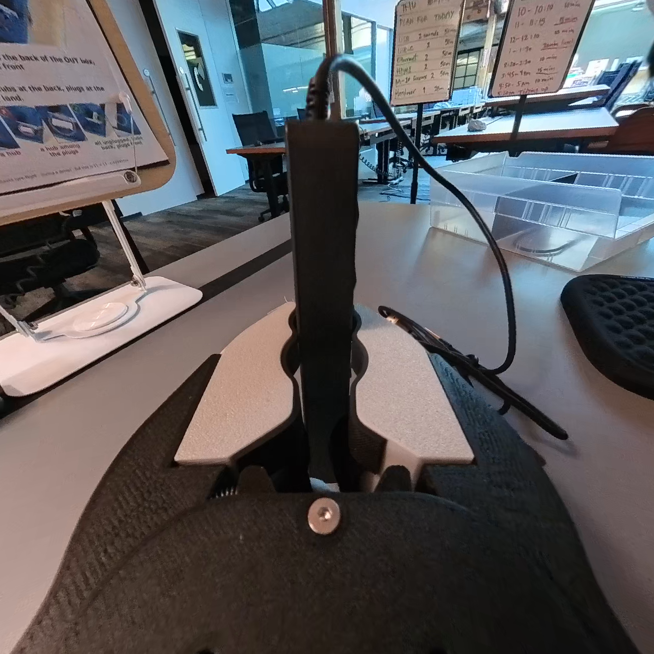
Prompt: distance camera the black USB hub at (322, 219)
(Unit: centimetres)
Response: I'd say 8.6 centimetres.

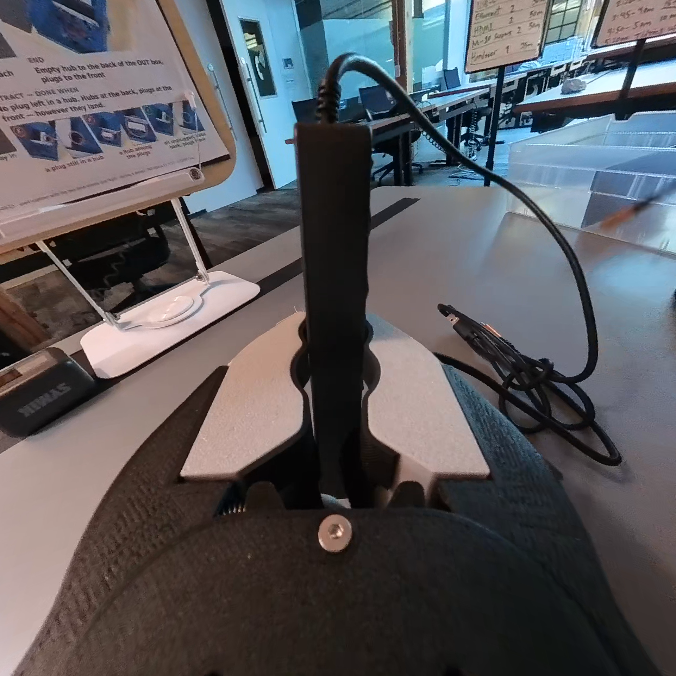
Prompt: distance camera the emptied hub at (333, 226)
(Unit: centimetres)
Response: I'd say 8.5 centimetres.

